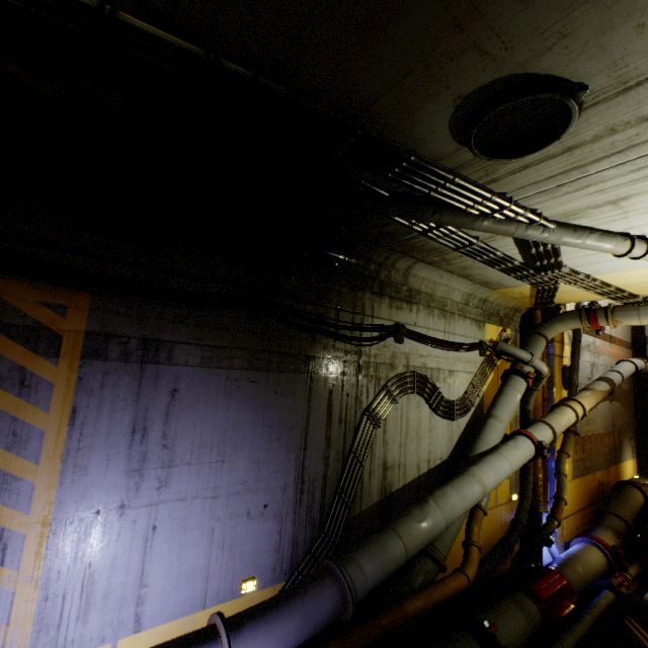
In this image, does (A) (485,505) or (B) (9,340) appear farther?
(A) (485,505)

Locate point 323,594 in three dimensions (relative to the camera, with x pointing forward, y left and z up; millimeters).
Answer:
(3645, 6, -3047)

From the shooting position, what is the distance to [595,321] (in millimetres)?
8008

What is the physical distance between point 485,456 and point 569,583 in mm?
4234

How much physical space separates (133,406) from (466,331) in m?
6.87

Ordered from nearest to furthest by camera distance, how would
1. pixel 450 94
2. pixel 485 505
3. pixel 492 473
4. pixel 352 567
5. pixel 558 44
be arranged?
pixel 558 44
pixel 450 94
pixel 352 567
pixel 492 473
pixel 485 505

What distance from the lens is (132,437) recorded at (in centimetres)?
365

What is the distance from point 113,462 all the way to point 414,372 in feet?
16.4

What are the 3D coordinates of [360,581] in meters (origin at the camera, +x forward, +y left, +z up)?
(3.89, -0.44, -3.09)

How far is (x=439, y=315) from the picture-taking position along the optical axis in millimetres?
7121

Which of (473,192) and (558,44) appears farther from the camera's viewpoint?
(473,192)

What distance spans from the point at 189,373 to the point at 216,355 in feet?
1.26

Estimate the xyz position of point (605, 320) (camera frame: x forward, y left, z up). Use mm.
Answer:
(7906, -6881, 86)

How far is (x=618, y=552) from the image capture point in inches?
340

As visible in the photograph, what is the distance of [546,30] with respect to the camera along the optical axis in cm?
198

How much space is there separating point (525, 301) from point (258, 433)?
7709 mm

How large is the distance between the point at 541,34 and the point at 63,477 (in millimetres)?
5364

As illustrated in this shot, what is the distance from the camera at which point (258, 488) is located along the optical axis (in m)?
4.48

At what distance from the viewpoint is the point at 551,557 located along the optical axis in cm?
930

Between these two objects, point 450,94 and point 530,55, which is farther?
point 450,94

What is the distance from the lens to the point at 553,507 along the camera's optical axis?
8.70 metres

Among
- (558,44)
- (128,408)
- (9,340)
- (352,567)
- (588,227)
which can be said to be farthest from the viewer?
(588,227)

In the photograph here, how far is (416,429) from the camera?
6445mm
